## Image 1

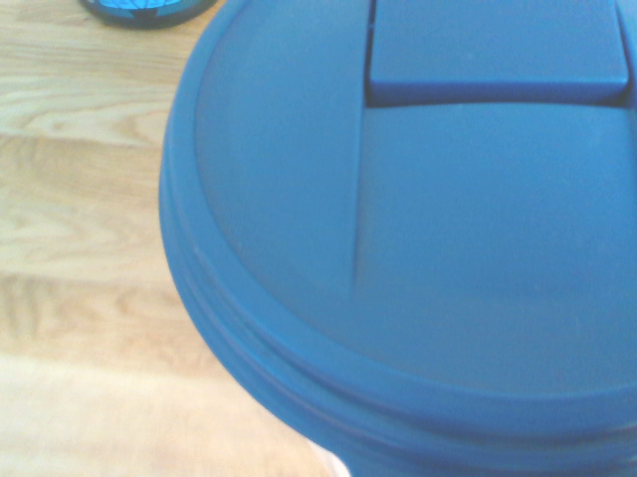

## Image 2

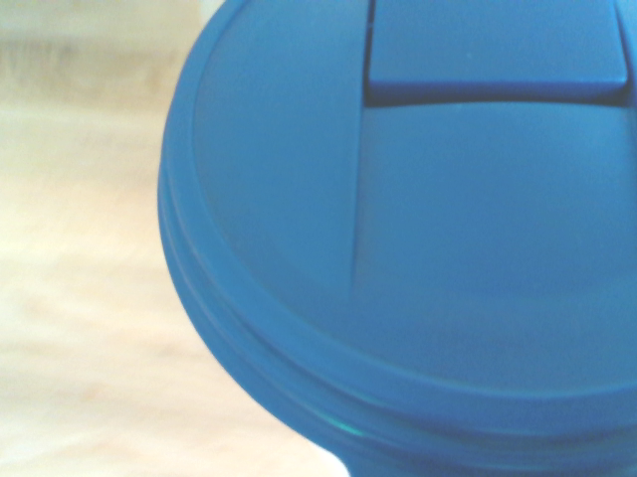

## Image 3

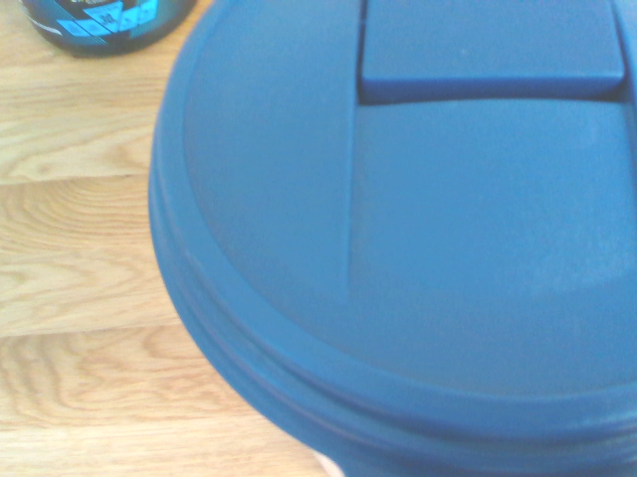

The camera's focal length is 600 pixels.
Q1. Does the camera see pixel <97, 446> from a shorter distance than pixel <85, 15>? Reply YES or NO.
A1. YES

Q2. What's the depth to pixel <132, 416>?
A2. 29.6 cm or so.

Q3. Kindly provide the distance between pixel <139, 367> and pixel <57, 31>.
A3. approx 23.0 cm

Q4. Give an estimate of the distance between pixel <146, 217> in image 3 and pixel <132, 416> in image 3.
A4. ~11.4 cm

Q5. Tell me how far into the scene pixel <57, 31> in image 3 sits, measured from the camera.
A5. Maybe 39.3 cm.

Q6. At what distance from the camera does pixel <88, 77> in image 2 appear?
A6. Close to 38.9 cm.

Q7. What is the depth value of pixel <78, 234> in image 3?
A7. The camera is 34.9 cm from pixel <78, 234> in image 3.

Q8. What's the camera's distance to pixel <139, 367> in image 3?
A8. Pixel <139, 367> in image 3 sits about 30.8 cm away.

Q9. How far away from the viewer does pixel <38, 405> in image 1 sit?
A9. It's roughly 32.6 cm from the lens.

